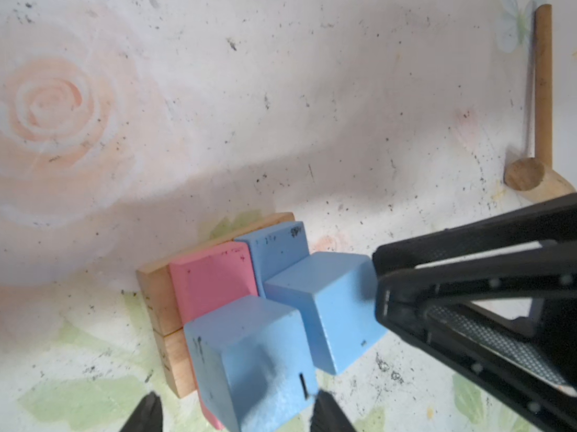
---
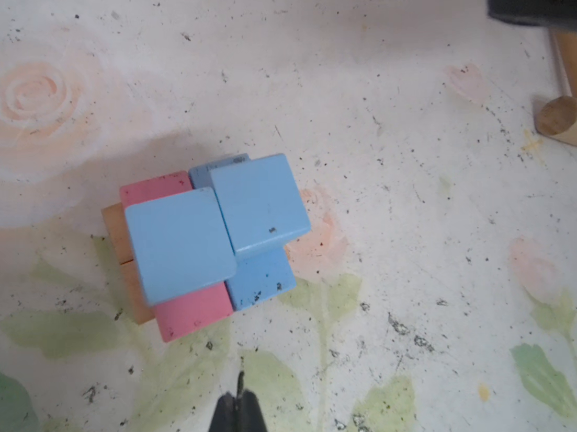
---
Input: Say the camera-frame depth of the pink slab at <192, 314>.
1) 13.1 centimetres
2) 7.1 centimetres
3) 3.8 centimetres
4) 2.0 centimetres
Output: 1
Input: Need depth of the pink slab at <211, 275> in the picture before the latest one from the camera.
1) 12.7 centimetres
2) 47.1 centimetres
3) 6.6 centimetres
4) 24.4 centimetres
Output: 1
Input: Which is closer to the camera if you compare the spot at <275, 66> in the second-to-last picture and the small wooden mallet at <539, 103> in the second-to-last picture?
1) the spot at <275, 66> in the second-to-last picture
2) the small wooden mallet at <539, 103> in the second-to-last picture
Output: 1
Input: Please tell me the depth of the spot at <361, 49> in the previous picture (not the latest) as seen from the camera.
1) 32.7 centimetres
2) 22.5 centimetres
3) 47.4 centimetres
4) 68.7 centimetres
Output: 2
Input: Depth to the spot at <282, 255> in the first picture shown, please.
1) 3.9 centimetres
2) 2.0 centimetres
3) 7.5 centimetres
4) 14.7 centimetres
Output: 4
